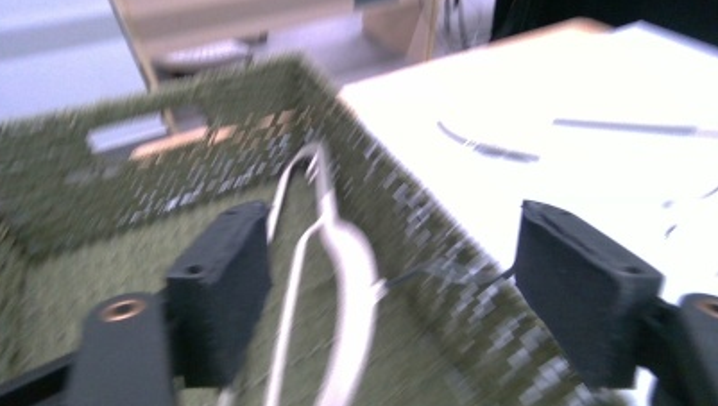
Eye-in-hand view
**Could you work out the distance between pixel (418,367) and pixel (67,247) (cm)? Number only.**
30.0

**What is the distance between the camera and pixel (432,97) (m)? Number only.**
0.495

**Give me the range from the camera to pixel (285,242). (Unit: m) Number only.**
0.324

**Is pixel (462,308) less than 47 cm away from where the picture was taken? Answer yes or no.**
Yes.

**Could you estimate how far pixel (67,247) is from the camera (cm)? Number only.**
32.0

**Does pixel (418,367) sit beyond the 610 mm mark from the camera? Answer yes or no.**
No.

